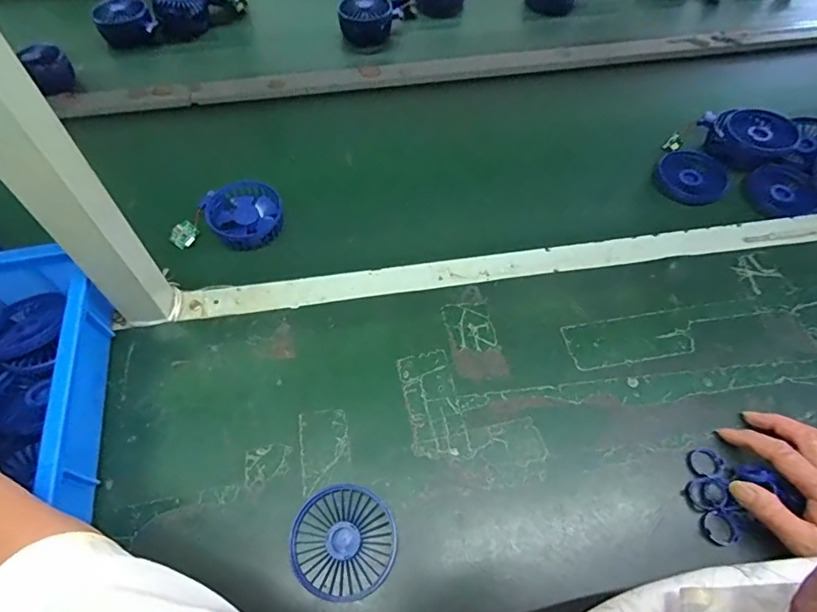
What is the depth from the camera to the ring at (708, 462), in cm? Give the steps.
Opposite edges: (685, 463), (725, 463)
True span parallel to the image plane ~ 3.6 cm
Span in the image = 725 - 685 = 40 px
Focal length ~ 470 px
Distance from the camera = focal length * true span / span in the image = 470 * 3.6 / 40 = 42.3 cm
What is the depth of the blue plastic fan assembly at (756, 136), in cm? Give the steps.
Opposite edges: (703, 144), (799, 133)
True span parallel to the image plane ~ 12.9 cm
Span in the image = sqrt((799 - 703)**2 + (144 - 133)**2) = 97 px
Distance from the camera = focal length * true span / span in the image = 470 * 12.9 / 97 = 62.5 cm
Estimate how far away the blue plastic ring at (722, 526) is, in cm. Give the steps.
Opposite edges: (700, 530), (739, 530)
True span parallel to the image plane ~ 3.4 cm
Span in the image = 739 - 700 = 39 px
Distance from the camera = focal length * true span / span in the image = 470 * 3.4 / 39 = 41.0 cm
